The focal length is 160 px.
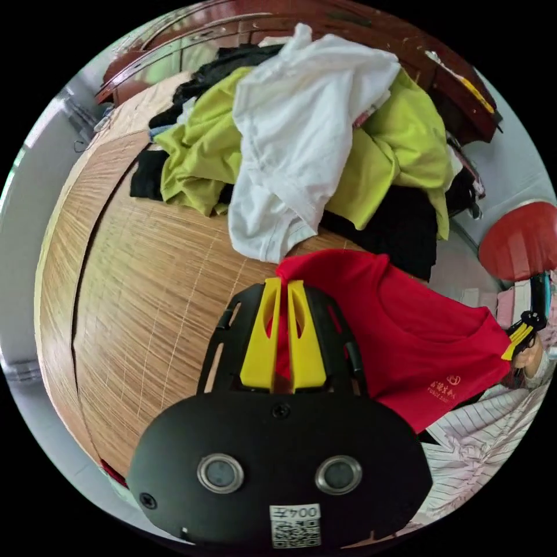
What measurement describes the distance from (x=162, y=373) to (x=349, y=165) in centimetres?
46.8

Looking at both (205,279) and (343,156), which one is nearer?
(343,156)

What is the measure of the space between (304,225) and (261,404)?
0.244 meters

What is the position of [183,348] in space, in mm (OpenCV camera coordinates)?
(-175, 116, 248)

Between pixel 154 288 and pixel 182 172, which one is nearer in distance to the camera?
pixel 182 172

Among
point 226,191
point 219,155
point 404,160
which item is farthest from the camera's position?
point 226,191

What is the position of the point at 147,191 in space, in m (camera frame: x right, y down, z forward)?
(-0.302, -0.208, 0.259)

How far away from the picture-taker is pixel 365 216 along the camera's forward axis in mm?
206

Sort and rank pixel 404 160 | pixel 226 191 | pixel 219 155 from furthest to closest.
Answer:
1. pixel 226 191
2. pixel 219 155
3. pixel 404 160

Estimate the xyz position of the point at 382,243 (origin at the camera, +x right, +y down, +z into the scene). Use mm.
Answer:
(176, -68, 245)

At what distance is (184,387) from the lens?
0.240m

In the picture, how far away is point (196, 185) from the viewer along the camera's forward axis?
8.62 inches

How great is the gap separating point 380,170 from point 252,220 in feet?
0.632

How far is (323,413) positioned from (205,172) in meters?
0.299

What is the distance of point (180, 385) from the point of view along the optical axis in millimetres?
240

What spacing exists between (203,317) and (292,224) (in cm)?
21.0

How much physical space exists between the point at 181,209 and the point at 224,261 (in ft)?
0.503

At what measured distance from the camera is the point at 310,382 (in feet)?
0.201

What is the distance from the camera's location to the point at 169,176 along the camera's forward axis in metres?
0.236

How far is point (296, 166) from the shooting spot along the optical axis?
0.161 metres

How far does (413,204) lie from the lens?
8.38 inches

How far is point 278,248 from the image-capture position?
0.809ft
